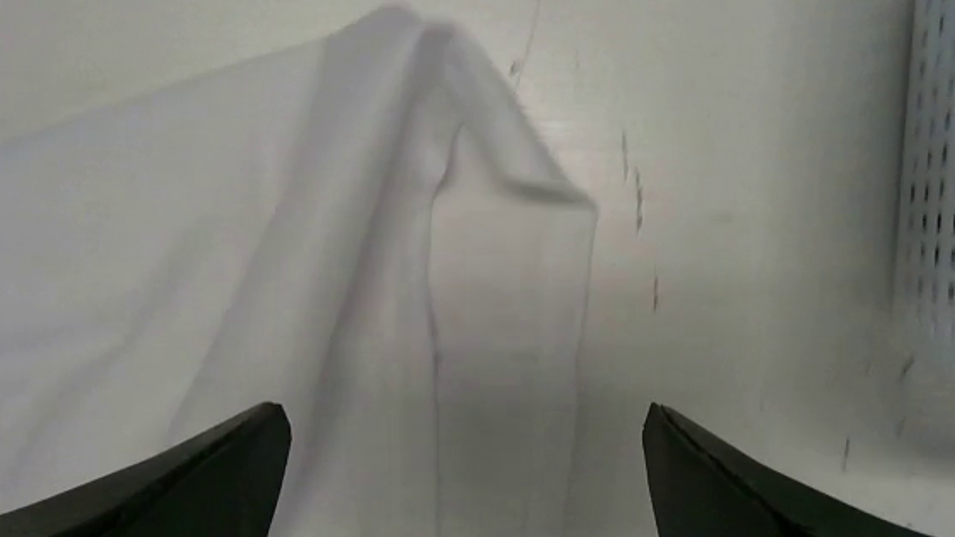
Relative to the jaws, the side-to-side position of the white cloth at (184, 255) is 113 mm left.
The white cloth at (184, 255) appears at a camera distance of 254 mm.
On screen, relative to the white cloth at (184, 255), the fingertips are lower.
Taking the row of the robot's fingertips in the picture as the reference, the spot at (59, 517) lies below it.
